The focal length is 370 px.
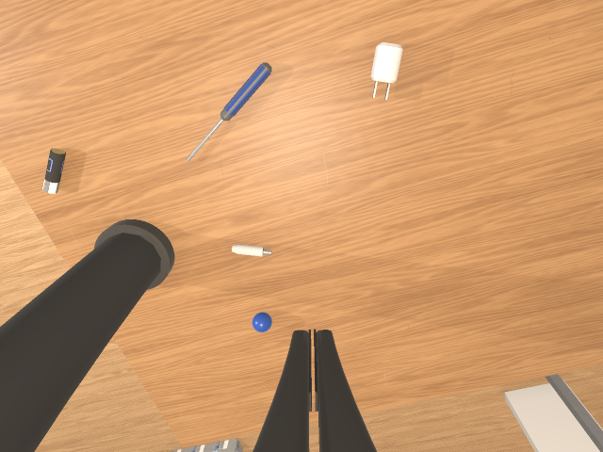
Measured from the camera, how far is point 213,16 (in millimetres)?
357

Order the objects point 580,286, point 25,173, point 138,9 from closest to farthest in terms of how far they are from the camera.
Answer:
point 138,9 → point 25,173 → point 580,286

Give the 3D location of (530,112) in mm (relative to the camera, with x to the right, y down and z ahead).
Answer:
(242, -120, 378)

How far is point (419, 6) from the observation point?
0.35 m

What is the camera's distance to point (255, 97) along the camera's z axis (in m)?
0.39

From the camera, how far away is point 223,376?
1.770ft

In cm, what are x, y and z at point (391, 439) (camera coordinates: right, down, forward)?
(43.0, 101.6, 173.0)

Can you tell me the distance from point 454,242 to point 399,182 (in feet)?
0.35

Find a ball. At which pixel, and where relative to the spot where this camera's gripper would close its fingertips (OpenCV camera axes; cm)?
[262,322], offset (-5.3, 8.4, 34.0)

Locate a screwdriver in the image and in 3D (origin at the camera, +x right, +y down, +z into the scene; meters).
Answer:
(238, 100), at (-0.063, -0.128, 0.375)

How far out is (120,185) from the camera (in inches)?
16.90

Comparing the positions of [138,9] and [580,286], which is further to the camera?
[580,286]

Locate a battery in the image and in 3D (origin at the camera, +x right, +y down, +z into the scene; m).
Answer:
(54, 170), at (-0.271, -0.060, 0.412)

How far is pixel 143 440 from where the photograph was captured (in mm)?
1788

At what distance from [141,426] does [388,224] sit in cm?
183.0

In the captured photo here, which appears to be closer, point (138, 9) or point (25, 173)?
point (138, 9)

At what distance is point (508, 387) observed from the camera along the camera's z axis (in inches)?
62.10

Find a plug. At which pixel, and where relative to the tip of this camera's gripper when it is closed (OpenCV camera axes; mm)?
(250, 250), offset (-65, -11, 313)

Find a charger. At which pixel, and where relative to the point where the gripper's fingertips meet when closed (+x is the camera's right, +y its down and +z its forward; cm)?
(386, 64), offset (7.6, -19.1, 21.2)

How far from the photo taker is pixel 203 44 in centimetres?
36.8

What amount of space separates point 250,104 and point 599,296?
0.50m

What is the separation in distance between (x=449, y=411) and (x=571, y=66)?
1.69m
